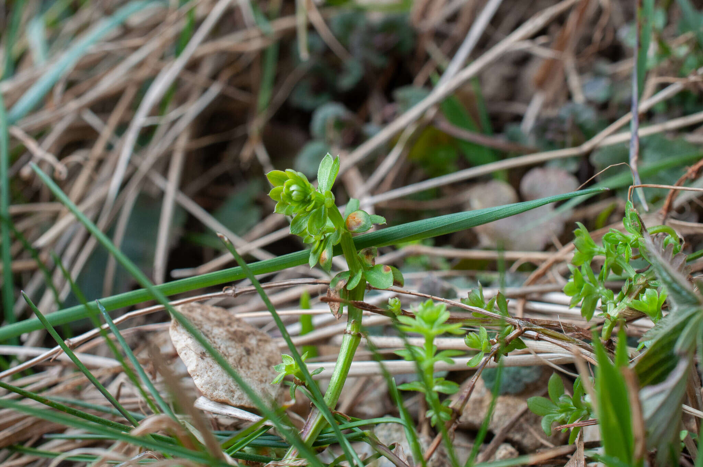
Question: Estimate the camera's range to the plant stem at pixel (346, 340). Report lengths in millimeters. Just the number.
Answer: 116

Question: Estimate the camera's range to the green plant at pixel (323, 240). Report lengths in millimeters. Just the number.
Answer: 113

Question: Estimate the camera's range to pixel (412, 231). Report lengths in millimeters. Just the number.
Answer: 120

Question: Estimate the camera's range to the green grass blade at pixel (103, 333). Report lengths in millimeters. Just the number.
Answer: 103

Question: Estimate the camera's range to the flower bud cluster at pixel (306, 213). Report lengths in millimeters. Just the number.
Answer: 107

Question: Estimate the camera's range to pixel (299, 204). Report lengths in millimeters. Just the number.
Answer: 105

